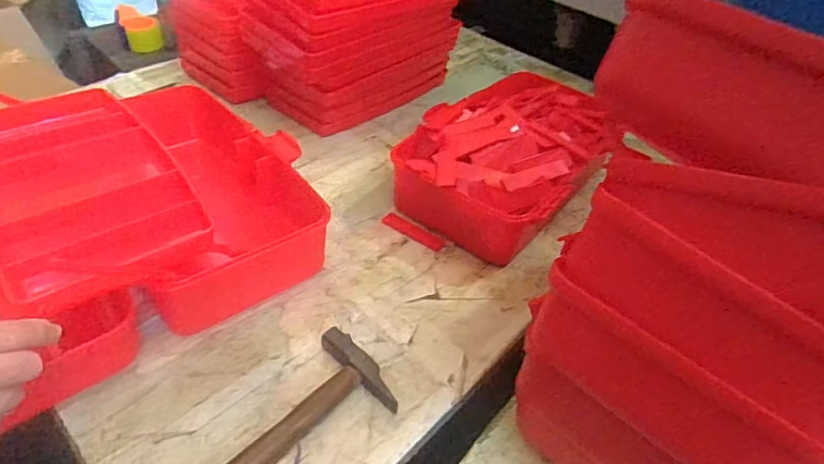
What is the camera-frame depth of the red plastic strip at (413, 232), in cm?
67.6
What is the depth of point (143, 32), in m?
1.259
